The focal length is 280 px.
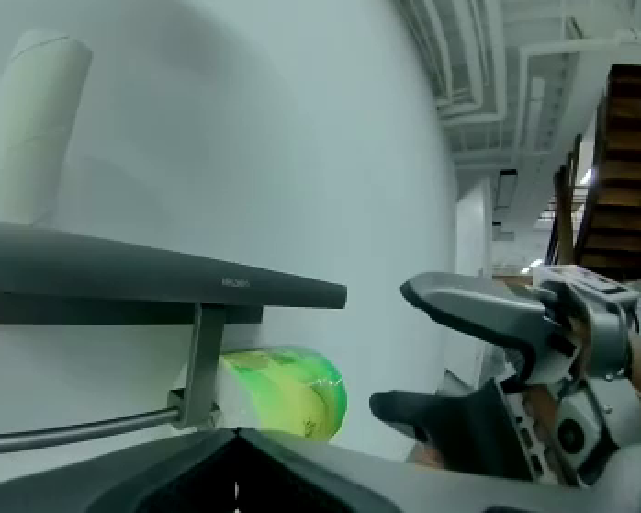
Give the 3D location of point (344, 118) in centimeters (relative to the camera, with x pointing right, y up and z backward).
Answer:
(4.8, 23.6, -47.1)

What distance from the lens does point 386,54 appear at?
813 millimetres

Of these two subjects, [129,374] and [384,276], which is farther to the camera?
[384,276]

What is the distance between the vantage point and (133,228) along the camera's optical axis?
162 millimetres

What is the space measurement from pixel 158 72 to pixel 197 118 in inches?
1.96

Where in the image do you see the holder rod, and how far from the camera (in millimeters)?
(17, 442), 49 millimeters

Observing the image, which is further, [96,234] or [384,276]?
[384,276]

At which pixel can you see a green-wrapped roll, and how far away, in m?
[283,390], 0.147 m

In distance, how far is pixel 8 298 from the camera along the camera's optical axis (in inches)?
3.49

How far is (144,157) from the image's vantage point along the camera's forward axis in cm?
16.9

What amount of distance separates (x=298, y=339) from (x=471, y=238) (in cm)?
278.7

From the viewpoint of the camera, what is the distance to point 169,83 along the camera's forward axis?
0.186 m

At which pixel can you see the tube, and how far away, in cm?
(32, 127), 6.8 cm

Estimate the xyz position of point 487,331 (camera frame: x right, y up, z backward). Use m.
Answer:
(0.091, -0.037, -0.143)

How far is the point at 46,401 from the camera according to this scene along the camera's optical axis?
0.101 meters

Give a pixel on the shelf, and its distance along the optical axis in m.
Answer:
[92, 269], 0.065 m

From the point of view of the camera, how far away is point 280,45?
320 millimetres

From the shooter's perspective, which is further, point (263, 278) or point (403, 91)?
point (403, 91)

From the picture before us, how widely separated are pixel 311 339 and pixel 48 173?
34.8 centimetres

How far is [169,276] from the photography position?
0.301ft

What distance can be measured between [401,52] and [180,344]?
1.326 metres
